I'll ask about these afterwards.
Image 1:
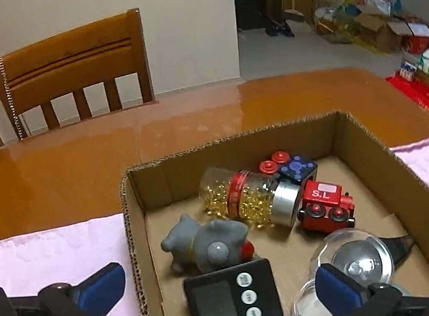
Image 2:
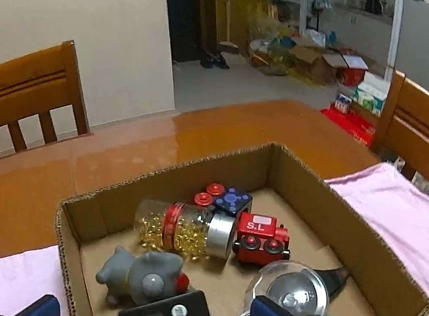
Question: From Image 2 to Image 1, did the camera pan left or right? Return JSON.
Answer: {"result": "left"}

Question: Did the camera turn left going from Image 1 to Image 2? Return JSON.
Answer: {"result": "no"}

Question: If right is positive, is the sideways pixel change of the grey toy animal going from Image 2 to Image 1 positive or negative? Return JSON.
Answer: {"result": "positive"}

